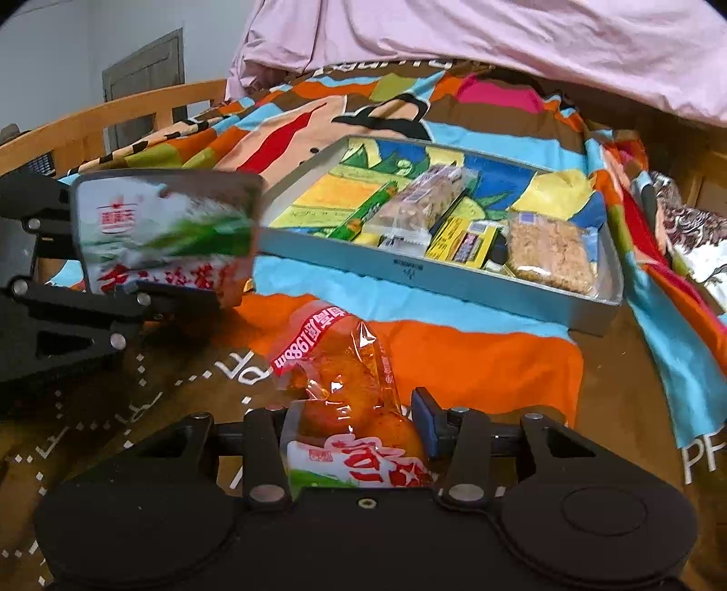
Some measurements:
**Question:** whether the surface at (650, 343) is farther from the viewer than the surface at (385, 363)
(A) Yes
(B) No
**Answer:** A

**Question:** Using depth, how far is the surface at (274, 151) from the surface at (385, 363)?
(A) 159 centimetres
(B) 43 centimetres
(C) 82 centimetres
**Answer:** B

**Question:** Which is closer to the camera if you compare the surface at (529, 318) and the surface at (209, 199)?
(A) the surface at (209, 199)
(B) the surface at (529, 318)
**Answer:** A

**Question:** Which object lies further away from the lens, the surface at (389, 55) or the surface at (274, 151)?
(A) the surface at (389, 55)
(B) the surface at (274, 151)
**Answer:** A

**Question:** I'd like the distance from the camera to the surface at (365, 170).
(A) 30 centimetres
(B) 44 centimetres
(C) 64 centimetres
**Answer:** B

